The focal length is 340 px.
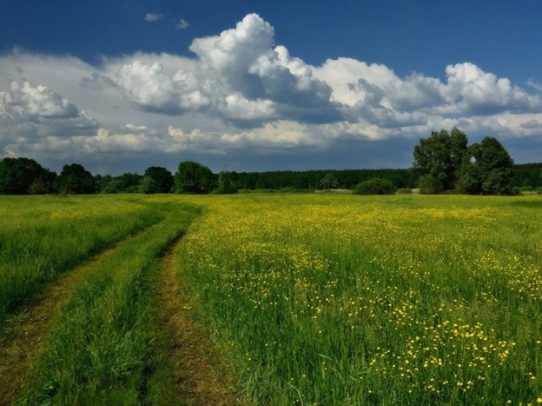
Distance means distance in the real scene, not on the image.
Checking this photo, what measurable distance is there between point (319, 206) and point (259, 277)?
26.6m

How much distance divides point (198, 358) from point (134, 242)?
1137cm

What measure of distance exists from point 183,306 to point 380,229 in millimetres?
11068

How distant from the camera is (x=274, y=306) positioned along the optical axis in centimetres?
702

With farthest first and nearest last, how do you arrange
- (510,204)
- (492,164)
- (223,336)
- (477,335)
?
(492,164)
(510,204)
(223,336)
(477,335)

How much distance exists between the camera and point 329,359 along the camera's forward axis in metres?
5.04

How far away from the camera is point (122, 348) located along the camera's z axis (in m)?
5.81

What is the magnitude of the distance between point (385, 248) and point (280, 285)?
5.09m

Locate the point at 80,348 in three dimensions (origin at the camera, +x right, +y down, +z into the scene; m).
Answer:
(-3.24, 2.47, 5.86)

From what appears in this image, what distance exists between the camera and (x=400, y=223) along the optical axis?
19.7 metres

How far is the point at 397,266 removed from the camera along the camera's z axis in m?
9.84

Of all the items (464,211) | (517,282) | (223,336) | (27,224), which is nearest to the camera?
(223,336)

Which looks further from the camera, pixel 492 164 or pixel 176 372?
pixel 492 164

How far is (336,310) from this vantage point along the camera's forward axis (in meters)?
6.62

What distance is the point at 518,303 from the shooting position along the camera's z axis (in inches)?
277

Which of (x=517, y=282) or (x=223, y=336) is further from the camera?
(x=517, y=282)

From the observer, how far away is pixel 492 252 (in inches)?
435

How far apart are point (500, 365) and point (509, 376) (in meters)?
0.14

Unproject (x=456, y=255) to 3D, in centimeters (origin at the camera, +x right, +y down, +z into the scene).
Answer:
(607, 171, 1128)

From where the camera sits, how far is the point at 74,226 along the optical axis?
17.4m

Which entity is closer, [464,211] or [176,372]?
[176,372]

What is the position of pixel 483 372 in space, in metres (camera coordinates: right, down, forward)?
(2.78, 2.21, 4.50)

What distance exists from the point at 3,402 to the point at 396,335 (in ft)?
19.0
